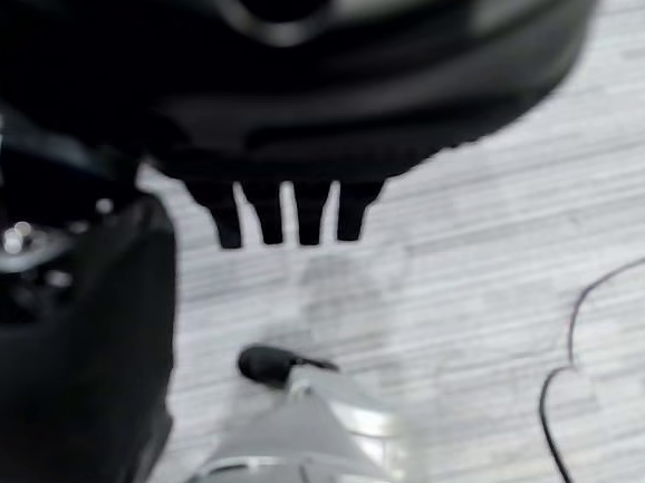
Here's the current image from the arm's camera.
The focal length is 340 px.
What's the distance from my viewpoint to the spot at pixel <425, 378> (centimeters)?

58.1

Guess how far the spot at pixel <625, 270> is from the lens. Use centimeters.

57.4

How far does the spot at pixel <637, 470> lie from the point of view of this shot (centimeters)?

53.1

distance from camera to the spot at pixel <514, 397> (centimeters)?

56.4

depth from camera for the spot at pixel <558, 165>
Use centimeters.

61.7

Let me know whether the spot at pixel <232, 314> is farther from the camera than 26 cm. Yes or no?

Yes

